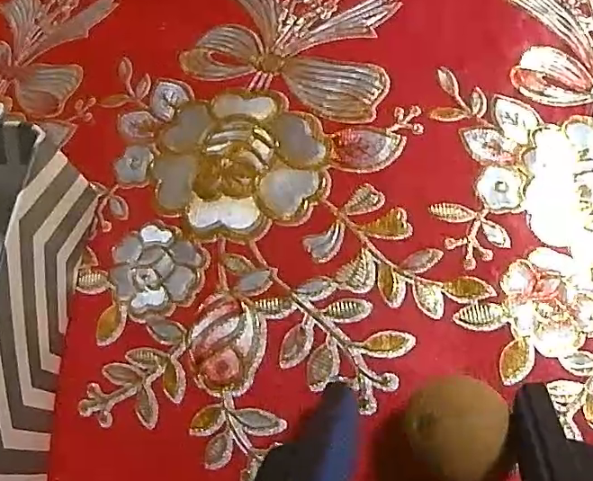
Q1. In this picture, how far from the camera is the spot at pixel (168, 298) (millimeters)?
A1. 147

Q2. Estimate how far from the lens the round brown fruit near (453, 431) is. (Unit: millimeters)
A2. 105

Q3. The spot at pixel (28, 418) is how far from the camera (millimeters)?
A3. 123

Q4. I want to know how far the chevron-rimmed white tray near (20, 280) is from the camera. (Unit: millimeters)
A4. 121

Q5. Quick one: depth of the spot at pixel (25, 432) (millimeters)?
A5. 121

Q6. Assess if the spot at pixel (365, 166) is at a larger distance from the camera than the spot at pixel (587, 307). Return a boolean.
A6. True

